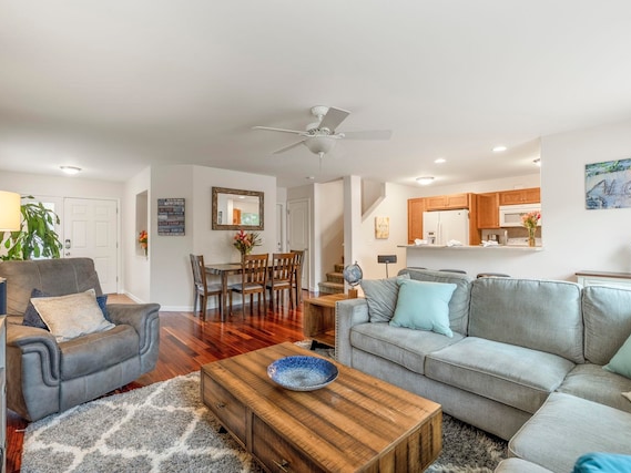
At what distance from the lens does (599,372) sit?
70.1 inches

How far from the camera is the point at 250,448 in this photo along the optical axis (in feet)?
4.88

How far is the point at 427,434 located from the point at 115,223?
22.2 ft

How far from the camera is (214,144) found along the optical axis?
3790 mm

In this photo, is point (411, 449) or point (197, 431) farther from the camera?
point (197, 431)

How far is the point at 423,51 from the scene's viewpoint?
6.51ft

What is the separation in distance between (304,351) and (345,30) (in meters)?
1.98

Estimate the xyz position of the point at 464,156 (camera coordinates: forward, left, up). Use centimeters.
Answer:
(461, -210, 113)

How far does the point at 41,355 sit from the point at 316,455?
5.84 ft

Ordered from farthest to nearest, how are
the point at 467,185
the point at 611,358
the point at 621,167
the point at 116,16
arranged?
1. the point at 467,185
2. the point at 621,167
3. the point at 611,358
4. the point at 116,16

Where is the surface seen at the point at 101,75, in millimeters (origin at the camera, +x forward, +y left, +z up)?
(2140, 1495, 1121)

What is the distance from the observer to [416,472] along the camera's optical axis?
1.36 meters

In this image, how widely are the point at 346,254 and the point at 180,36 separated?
469 centimetres

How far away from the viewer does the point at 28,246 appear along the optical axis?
10.2 ft

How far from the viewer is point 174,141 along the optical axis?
3630 mm

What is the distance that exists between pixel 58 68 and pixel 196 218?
2966 mm

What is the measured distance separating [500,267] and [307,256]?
3.68 meters

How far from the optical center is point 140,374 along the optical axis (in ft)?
7.81

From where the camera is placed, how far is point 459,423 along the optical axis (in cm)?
198

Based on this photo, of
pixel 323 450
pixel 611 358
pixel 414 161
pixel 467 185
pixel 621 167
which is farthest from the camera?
pixel 467 185

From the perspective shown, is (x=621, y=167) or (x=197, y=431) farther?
(x=621, y=167)

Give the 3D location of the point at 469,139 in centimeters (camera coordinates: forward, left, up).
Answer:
(378, -178, 113)

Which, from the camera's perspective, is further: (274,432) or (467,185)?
(467,185)
